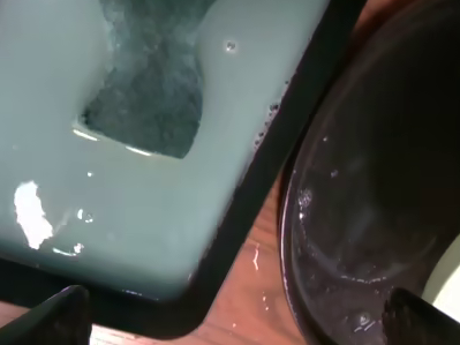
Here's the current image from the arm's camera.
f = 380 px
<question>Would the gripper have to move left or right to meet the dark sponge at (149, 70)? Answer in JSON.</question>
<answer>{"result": "left"}</answer>
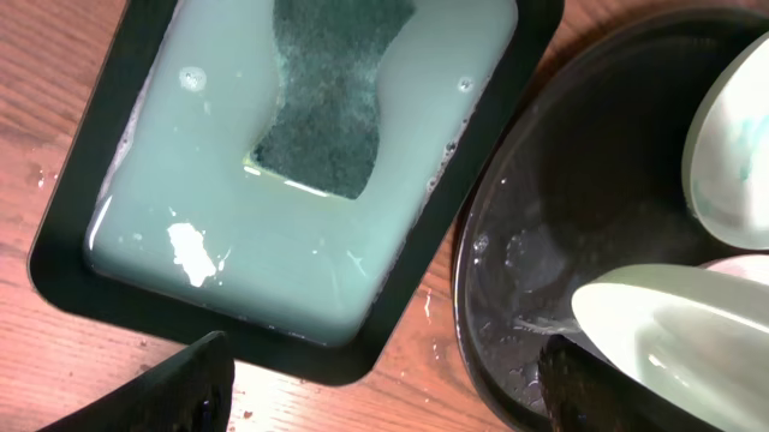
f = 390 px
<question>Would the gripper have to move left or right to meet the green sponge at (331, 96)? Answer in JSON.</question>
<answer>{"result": "left"}</answer>
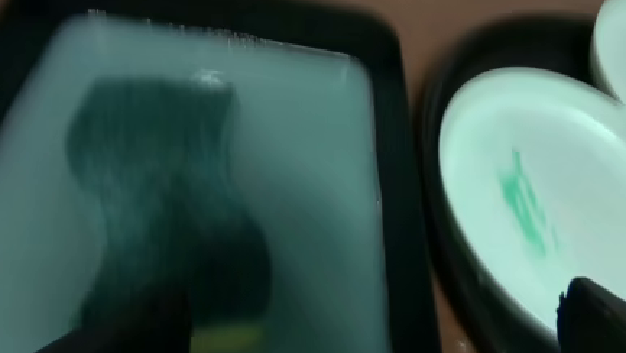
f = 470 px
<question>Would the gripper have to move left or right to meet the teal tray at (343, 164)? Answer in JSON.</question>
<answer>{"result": "left"}</answer>
